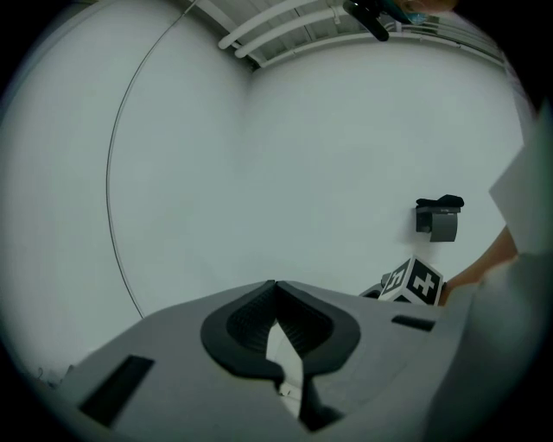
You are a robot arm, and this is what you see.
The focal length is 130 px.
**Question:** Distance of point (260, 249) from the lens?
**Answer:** 0.801m

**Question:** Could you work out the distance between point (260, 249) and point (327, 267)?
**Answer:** 0.411m

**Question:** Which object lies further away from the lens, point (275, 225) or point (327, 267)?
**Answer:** point (275, 225)

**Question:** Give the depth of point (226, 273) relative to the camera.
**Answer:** 0.827m

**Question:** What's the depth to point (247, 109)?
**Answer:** 0.981m

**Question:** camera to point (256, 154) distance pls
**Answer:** 0.876m

